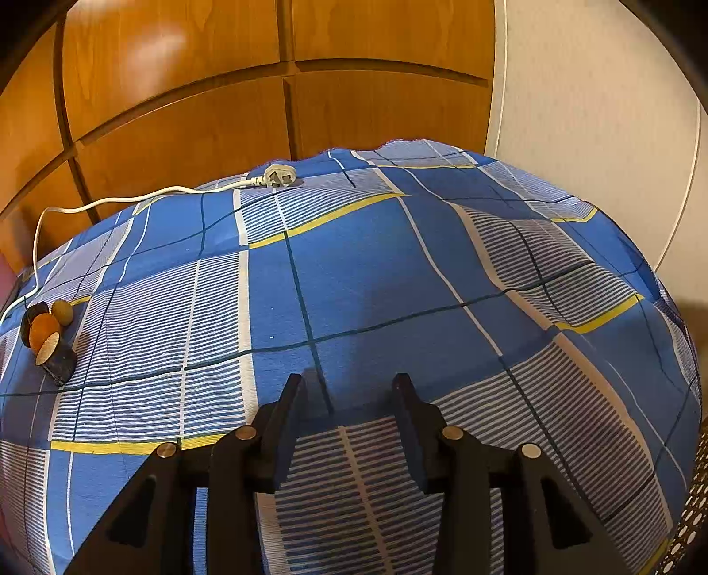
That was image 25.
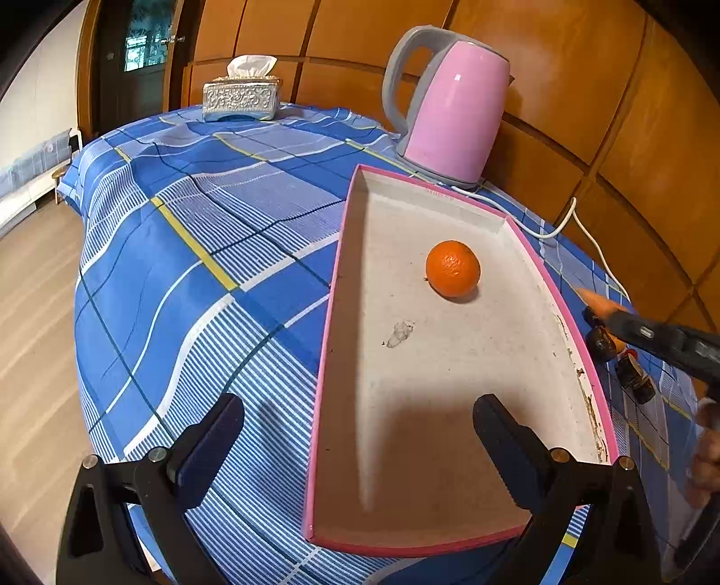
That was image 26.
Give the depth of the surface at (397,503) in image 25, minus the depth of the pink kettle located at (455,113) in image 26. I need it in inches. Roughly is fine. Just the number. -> -8
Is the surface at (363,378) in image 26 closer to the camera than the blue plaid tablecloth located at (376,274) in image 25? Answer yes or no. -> yes
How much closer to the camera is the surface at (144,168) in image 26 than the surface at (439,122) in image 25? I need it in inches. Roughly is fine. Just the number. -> 6
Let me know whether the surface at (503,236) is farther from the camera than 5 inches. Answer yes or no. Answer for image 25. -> yes
